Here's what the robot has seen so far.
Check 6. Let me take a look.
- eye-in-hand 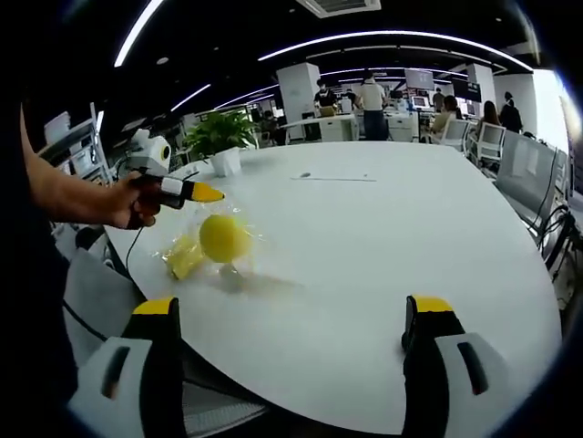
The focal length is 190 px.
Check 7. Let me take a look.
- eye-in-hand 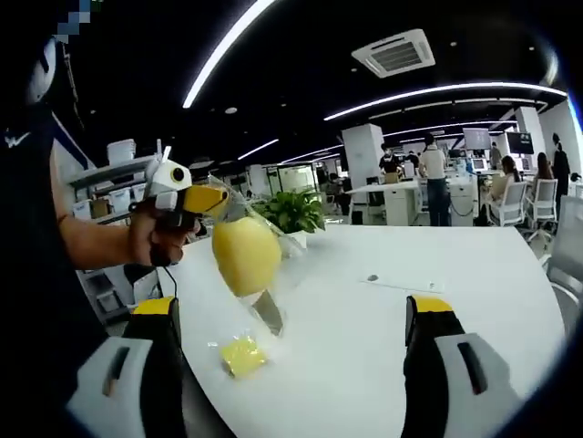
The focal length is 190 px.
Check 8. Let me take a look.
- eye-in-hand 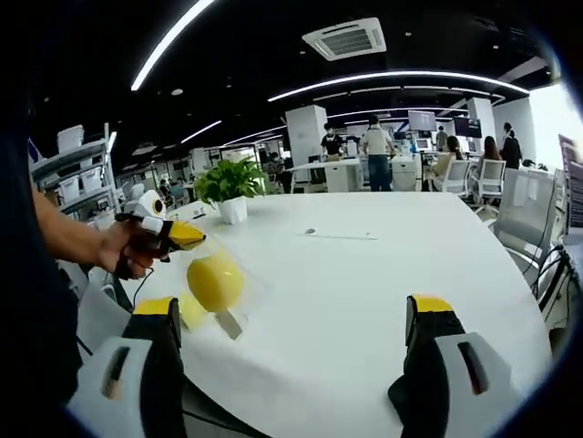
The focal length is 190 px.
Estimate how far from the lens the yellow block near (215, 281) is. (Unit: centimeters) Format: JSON {"estimate_cm": 19.8}
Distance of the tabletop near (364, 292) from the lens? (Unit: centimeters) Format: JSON {"estimate_cm": 35.8}
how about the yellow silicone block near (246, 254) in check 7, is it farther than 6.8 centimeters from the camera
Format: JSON {"estimate": true}
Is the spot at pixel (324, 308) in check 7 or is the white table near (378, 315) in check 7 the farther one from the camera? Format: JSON {"estimate": "spot at pixel (324, 308) in check 7"}
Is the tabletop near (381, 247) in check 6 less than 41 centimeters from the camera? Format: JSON {"estimate": true}
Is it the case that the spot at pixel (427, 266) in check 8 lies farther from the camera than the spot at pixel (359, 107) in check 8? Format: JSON {"estimate": false}
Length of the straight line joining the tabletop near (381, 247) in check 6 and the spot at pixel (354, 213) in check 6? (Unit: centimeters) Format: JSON {"estimate_cm": 11.9}
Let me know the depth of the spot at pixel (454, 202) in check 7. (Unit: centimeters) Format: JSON {"estimate_cm": 212.6}
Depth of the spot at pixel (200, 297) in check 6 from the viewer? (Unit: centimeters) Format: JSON {"estimate_cm": 28.0}
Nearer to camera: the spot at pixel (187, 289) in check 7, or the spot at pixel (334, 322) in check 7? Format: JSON {"estimate": "spot at pixel (334, 322) in check 7"}
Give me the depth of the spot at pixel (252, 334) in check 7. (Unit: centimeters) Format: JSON {"estimate_cm": 44.1}
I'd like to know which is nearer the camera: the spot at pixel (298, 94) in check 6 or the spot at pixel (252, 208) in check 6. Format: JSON {"estimate": "spot at pixel (252, 208) in check 6"}
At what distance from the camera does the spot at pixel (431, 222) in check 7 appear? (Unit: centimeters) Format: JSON {"estimate_cm": 226.9}
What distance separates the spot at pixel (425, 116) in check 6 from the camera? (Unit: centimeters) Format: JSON {"estimate_cm": 293.3}
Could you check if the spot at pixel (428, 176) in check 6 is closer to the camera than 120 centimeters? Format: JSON {"estimate": true}
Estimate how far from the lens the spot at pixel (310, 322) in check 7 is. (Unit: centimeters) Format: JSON {"estimate_cm": 45.7}
